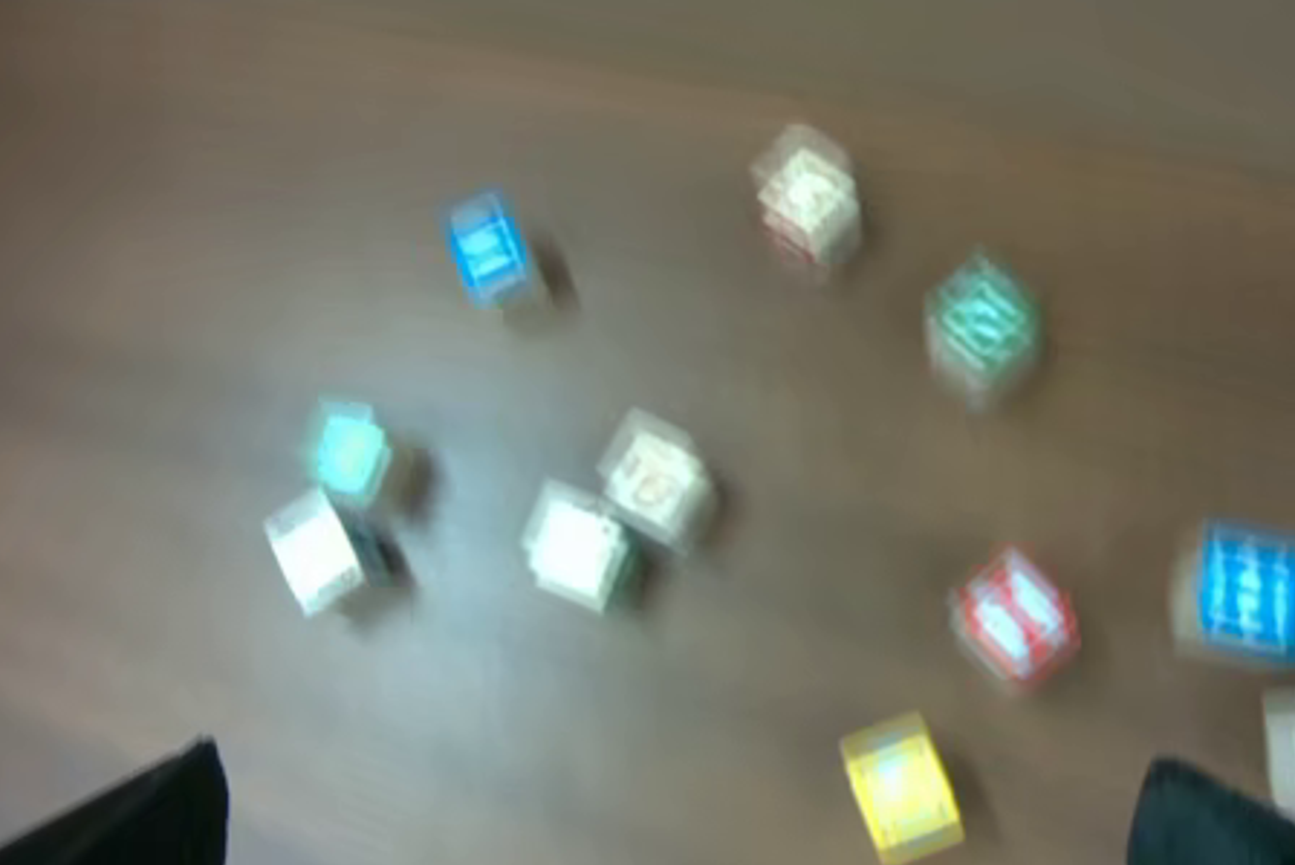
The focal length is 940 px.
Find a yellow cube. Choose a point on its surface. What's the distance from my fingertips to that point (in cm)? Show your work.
Where the fingertips would meet: pixel (677, 802), depth: about 9.5 cm
Yellow cube: pixel (897, 773), depth: about 31.8 cm
Ahead = object depth - fingertip depth = 31.8 - 9.5 = 22.3 cm
Right of the fingertips: about 7.4 cm
Down from the fingertips: about 7.3 cm
Distance = sqrt(ahead^2 + right^2 + down^2) = sqrt(22.3^2 + 7.4^2 + 7.3^2) = 24.6 cm
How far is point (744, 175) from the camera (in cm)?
43.8
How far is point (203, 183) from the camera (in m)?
0.50
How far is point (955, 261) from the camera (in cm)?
40.4
